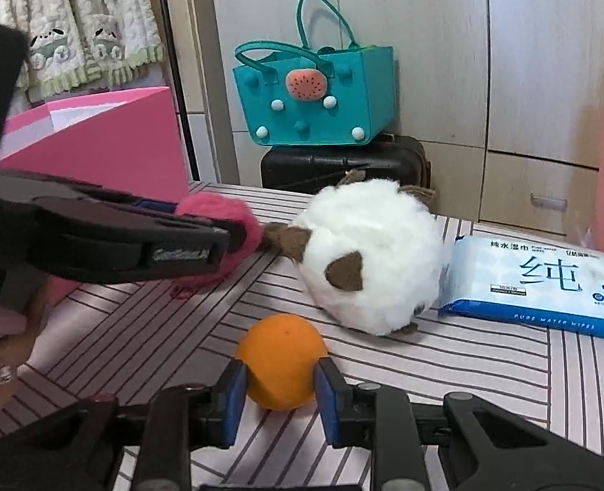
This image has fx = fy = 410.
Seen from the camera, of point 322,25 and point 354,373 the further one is point 322,25.
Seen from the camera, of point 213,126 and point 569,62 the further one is point 213,126.
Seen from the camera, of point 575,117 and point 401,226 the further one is point 575,117.
